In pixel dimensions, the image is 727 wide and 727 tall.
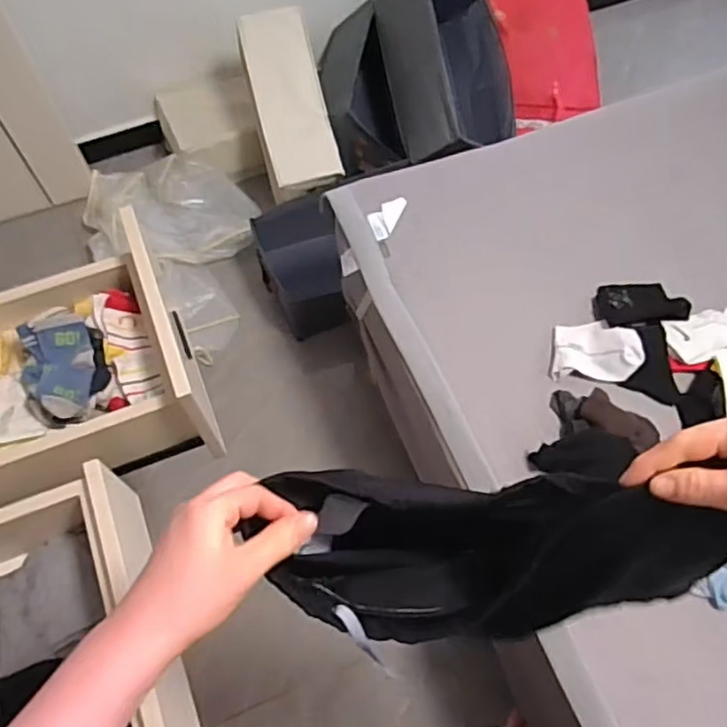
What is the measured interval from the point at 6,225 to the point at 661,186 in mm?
1733

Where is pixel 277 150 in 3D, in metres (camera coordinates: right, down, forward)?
(-0.214, -0.529, 1.643)

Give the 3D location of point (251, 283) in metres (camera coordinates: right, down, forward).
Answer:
(-0.307, -0.218, 1.808)

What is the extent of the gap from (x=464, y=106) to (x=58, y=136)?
1104mm

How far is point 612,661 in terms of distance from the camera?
908 mm

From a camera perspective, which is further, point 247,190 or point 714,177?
point 247,190

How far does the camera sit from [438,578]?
537 mm

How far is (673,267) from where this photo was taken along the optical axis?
1292 mm

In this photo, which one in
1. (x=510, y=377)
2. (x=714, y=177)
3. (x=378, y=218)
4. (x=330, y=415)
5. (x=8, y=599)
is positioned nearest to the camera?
(x=8, y=599)

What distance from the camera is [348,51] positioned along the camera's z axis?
6.022 feet

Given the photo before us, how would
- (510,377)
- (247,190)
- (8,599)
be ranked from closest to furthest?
(8,599) < (510,377) < (247,190)

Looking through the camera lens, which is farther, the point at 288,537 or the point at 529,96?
the point at 529,96

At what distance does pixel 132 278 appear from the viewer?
0.92 metres

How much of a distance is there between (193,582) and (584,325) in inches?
35.85

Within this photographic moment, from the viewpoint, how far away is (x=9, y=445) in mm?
844

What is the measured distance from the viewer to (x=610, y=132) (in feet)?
4.81

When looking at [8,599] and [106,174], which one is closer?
[8,599]

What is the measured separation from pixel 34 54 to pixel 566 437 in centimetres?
146.3

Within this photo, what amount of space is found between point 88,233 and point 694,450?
1.80 meters

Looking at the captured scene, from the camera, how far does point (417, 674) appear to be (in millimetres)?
1274

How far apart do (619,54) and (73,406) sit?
1.95 meters

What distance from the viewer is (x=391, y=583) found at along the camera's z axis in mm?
535

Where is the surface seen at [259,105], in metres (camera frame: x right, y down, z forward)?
(-0.257, -0.637, 1.639)
